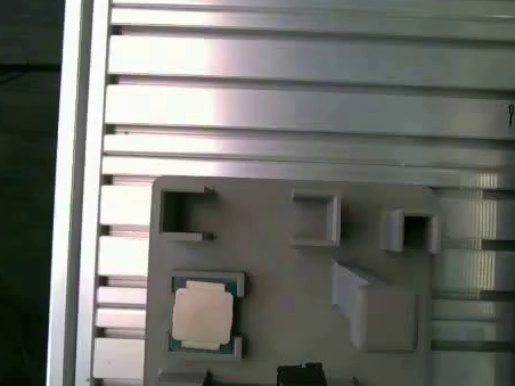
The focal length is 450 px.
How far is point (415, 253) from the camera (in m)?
0.346
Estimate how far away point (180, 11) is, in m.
0.360
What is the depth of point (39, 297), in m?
1.198
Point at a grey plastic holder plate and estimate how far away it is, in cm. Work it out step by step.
Pixel: (250, 220)
Endpoints: (147, 305), (430, 313)
Size in the image = sqrt((430 - 147)**2 + (313 - 305)**2) = 283 px
Actual size ~ 21.7 cm
Depth = focal length * actual size / size in the image = 450 * 21.7 / 283 = 34.5 cm
